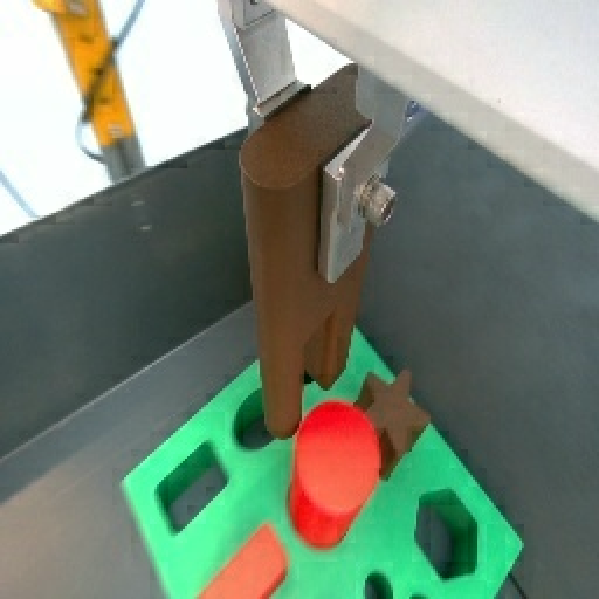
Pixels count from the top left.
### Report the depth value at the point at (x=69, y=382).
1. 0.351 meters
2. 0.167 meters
1. 0.351 meters

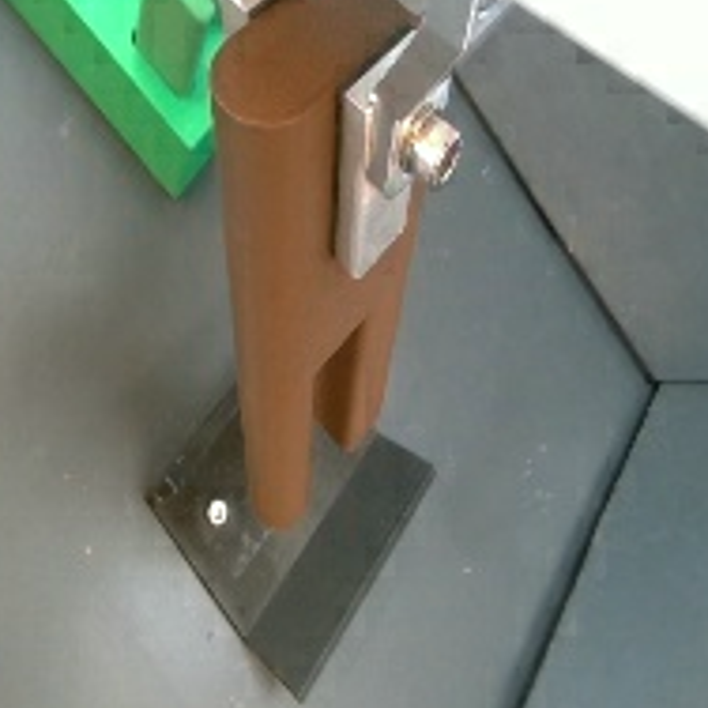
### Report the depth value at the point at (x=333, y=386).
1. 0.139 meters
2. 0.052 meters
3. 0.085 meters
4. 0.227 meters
4. 0.227 meters

